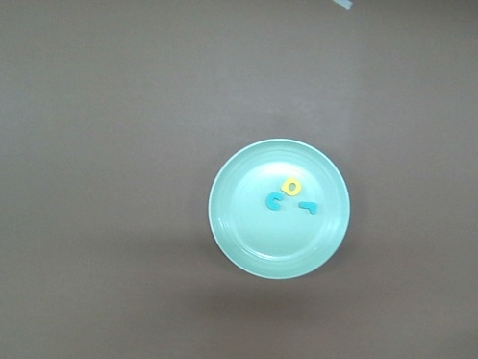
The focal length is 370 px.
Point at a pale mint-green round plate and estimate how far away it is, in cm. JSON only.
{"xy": [278, 233], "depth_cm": 54.5}
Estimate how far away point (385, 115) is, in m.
0.526
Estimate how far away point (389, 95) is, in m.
0.521
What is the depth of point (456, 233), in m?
0.556
